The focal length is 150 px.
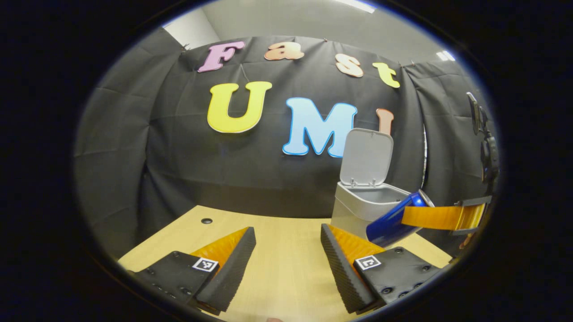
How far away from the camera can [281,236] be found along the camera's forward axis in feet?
1.744

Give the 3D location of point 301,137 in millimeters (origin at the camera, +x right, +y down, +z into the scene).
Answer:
(79, -153, 676)

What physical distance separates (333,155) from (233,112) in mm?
572

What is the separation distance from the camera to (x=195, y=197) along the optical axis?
0.698 meters

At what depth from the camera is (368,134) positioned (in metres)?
0.432

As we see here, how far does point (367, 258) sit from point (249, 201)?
0.705 meters

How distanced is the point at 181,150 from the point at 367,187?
36.87 inches

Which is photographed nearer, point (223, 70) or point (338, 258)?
point (338, 258)

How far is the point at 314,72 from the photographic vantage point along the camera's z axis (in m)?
0.654

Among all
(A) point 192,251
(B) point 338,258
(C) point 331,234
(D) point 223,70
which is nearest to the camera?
(B) point 338,258

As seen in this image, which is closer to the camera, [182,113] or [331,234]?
[331,234]

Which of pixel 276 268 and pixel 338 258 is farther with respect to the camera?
pixel 276 268

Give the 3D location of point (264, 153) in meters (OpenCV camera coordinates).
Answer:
(-0.099, -0.067, 0.688)

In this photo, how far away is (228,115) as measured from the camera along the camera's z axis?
0.663 meters

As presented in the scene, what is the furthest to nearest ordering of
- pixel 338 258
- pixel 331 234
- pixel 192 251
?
pixel 192 251 → pixel 331 234 → pixel 338 258

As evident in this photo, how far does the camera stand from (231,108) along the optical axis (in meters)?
0.660

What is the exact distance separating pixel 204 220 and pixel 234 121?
1.897 feet

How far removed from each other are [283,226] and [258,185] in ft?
0.858

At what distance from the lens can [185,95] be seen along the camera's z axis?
0.631m

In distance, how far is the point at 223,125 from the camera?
0.660 m

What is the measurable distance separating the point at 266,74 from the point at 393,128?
864 mm

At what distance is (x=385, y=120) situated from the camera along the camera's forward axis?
673mm

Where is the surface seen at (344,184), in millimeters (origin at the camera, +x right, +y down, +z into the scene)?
(206, 73, 460)
